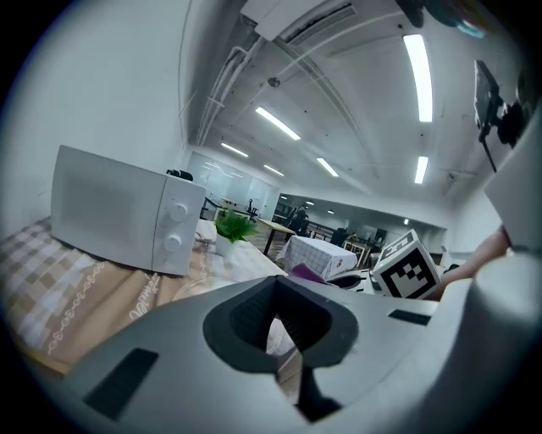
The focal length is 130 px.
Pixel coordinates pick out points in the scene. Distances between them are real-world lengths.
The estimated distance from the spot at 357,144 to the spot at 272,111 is nine feet.
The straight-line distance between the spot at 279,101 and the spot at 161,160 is ten feet.
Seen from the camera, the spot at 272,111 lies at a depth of ten feet.
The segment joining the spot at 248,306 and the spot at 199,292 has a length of one foot.
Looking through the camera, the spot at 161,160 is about six feet away.
